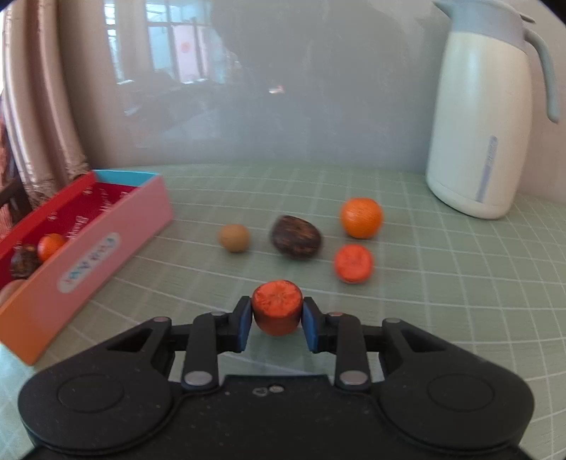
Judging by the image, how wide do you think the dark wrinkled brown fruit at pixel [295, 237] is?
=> approx. 1.7 inches
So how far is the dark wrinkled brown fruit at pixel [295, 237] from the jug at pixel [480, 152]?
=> approx. 8.8 inches
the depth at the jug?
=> approx. 8.3 inches
